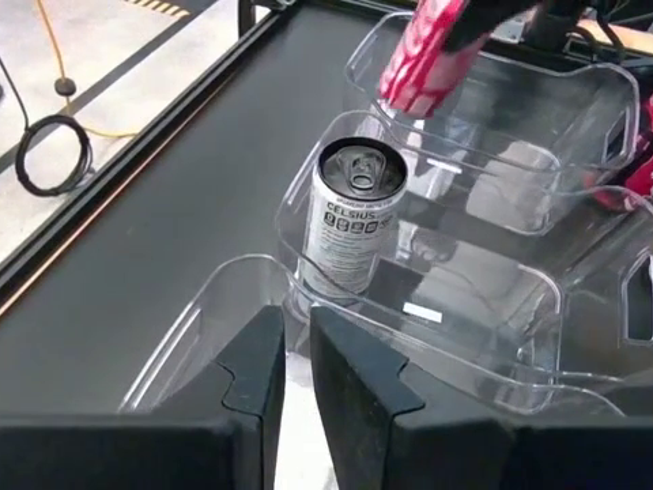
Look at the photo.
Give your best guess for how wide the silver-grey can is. Somewhere near 5.4 centimeters.
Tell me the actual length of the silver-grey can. That's around 9.9 centimeters.
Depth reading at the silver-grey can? It's about 26.2 centimeters away.
